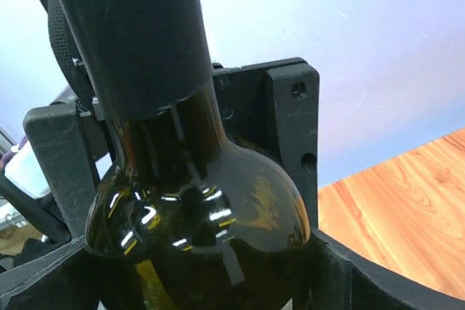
In pixel coordinates with the origin at the top-left and y increasing downward, which has the smaller y value: the wine bottle at (198, 233) or the black cap at (135, 25)?
the black cap
If you index the photo as a matrix with rows counted from the top, does the black cap at (135, 25) sit in a later row than the wine bottle at (198, 233)?
no
